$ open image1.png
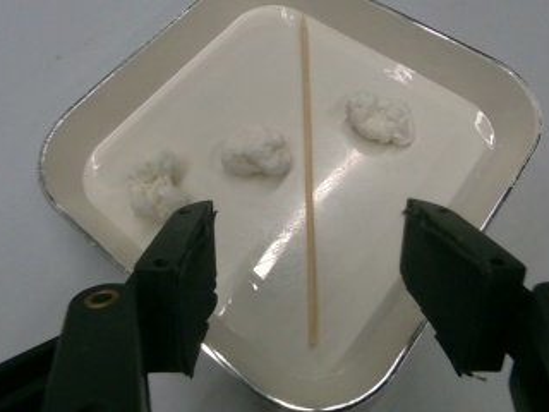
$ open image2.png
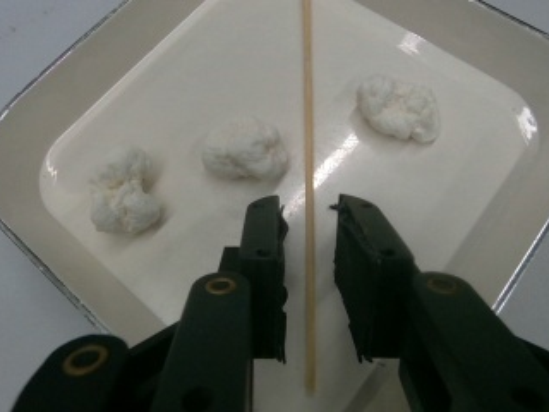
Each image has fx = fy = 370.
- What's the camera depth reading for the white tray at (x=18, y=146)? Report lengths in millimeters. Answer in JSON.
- {"answer_mm": 121}
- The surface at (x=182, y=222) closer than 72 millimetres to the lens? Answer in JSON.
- {"answer": false}
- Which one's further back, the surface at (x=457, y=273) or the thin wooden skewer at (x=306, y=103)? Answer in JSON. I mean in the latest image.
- {"answer": "thin wooden skewer at (x=306, y=103)"}
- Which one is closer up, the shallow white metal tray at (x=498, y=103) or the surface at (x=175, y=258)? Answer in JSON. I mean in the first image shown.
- {"answer": "surface at (x=175, y=258)"}
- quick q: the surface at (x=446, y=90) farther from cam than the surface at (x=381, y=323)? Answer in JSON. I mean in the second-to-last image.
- {"answer": true}
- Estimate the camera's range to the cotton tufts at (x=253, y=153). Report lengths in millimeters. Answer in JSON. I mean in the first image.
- {"answer_mm": 138}
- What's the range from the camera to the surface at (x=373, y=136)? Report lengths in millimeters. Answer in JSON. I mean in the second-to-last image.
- {"answer_mm": 149}
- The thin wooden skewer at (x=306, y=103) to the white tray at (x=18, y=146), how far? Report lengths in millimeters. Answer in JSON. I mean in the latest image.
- {"answer_mm": 98}
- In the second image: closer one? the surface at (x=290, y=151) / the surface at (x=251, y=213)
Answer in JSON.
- {"answer": "surface at (x=251, y=213)"}
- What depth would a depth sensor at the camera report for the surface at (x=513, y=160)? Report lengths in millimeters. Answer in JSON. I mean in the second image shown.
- {"answer_mm": 122}
